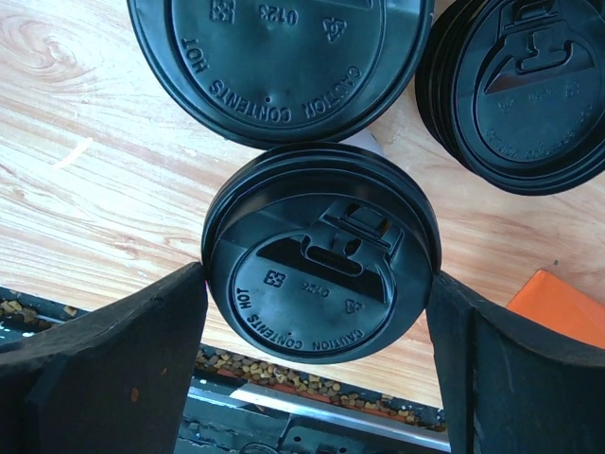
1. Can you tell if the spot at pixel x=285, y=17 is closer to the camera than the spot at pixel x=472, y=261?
yes
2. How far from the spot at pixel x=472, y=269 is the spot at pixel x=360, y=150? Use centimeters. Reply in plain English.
That's roughly 18.0 centimetres.
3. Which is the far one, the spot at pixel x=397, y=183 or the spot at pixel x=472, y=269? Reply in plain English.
Farther: the spot at pixel x=472, y=269
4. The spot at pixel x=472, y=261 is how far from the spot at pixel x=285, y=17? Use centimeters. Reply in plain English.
Roughly 21.8 centimetres in a straight line.
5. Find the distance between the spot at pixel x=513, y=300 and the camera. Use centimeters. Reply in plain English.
Approximately 28.1 centimetres.
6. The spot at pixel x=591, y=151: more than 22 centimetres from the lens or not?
no
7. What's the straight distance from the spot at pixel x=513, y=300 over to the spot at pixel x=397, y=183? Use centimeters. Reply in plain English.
The distance is about 20.6 centimetres.
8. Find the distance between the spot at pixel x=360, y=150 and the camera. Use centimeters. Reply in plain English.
13.3 centimetres, roughly.
